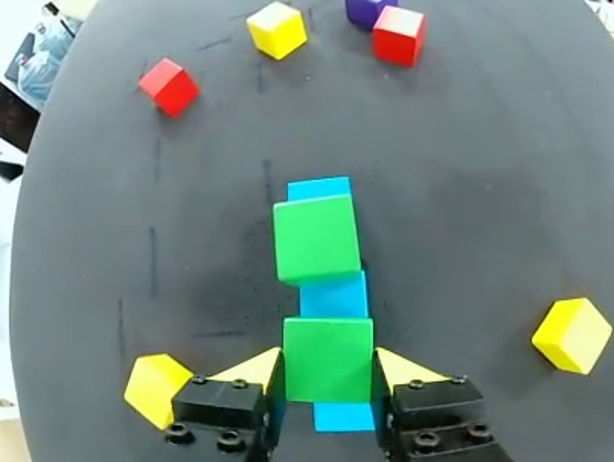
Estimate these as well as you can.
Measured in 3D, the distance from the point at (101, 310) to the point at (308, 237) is seven inches.
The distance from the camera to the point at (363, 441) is six inches.
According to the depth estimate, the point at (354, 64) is eight inches from the camera.
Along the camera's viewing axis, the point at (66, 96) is eleven inches out.
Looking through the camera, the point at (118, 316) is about seven inches away.
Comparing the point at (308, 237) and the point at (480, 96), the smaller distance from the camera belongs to the point at (308, 237).
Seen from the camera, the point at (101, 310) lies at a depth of eight inches.
